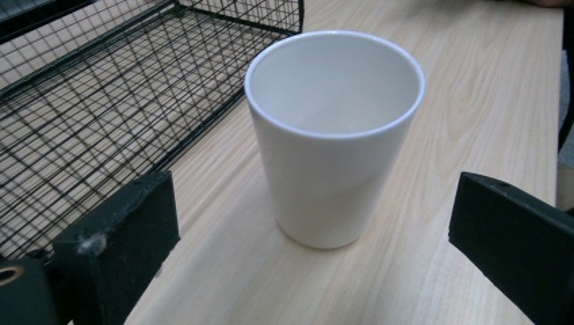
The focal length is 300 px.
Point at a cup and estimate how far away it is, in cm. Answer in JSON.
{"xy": [336, 81], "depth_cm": 15.3}
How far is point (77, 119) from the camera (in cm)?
26.7
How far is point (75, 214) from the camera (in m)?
0.200
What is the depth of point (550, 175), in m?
0.202
